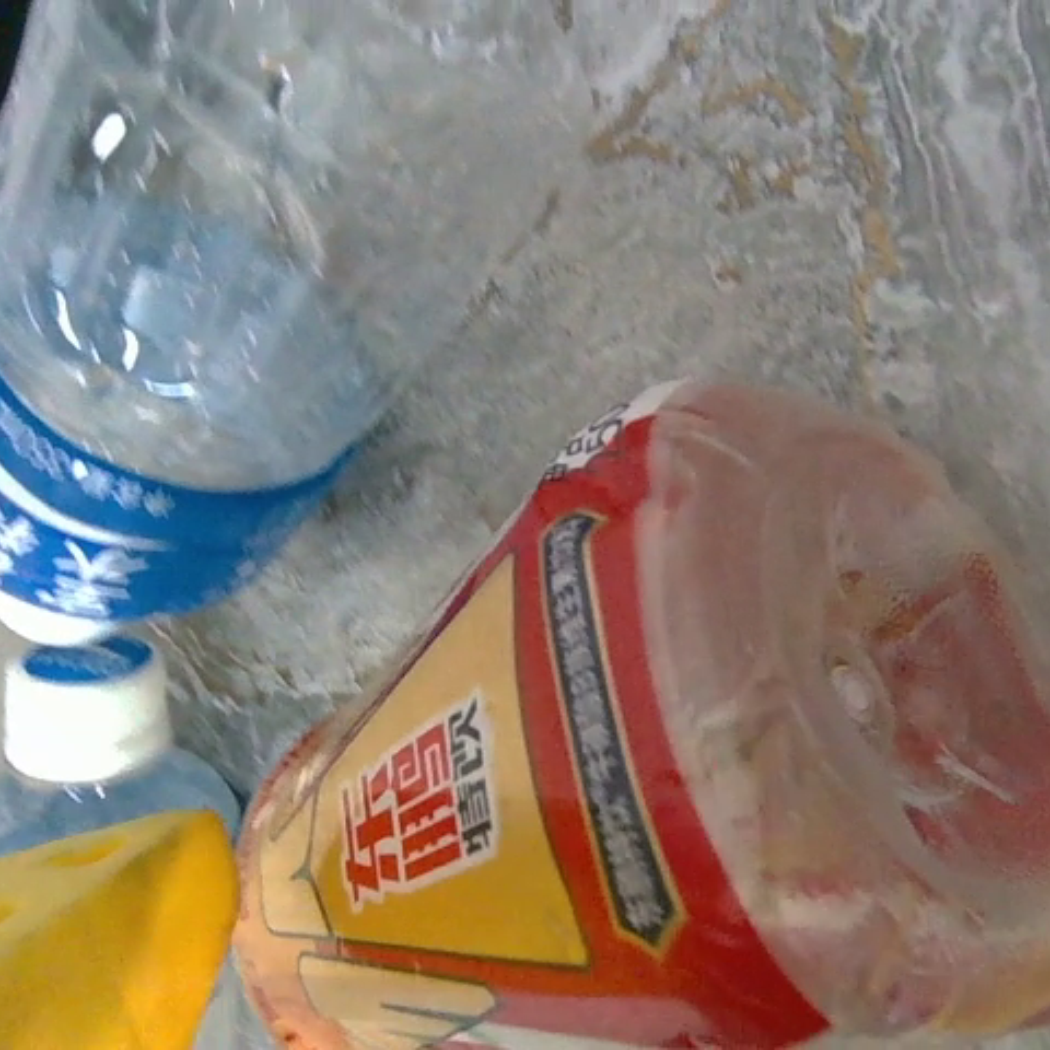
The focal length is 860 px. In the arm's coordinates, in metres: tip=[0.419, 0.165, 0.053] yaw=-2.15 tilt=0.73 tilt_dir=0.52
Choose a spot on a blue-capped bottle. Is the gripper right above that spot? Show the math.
Blue-capped bottle: at (237, 208)
Spot straight below the gripper: (655, 849)
Gap right in the image ≈ -0.037 m
Gap up in the image ≈ 0.070 m
Image right, in the arm's axes = (cos(yaw), sin(yaw)) = (cos(-2.15), sin(-2.15)) = (-0.547, -0.837)
Image up, in the arm's axes = (-sin(yaw), cos(yaw)) = (0.837, -0.547)
Move = gap right × image right + gap up × image up = -0.037 × (-0.547, -0.837) + 0.070 × (0.837, -0.547) = (0.079, -0.007) m
New position = tip + move = (0.419, 0.165) + (0.079, -0.007) = (0.498, 0.158) m
Distance to move = √(0.079² + (-0.007)²) = 0.079 m
Lined up (within 0.02 m)? 0.079 ≥ 0.02, so no
